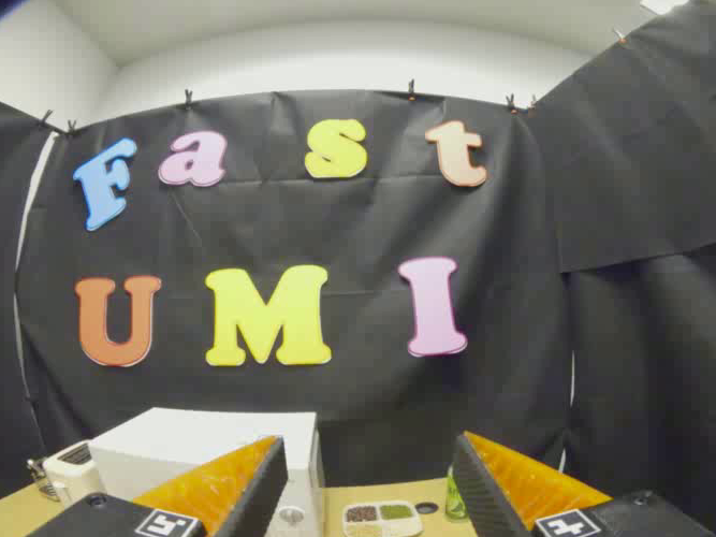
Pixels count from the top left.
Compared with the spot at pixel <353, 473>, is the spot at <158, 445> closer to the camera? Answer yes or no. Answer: Yes.
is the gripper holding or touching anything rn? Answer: No, the fingers are open with nothing between them.
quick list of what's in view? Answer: Gripper fingers, white box-shaped appliance, sectioned tray, green container, colourful letters, black curtain
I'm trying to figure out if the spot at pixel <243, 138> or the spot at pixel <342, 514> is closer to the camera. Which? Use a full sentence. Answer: Of the spot at pixel <243, 138> and the spot at pixel <342, 514>, the lower depth value goes to the spot at pixel <342, 514>.
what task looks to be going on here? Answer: Unclear, maybe a tabletop manipulation demo
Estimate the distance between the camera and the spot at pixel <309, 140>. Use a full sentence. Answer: In camera coordinates, the spot at pixel <309, 140> has a depth of 99.5 centimeters.
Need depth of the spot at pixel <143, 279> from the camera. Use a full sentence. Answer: The camera sees the spot at pixel <143, 279> at a depth of 86.0 centimeters.
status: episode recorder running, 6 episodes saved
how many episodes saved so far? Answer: 6 episodes
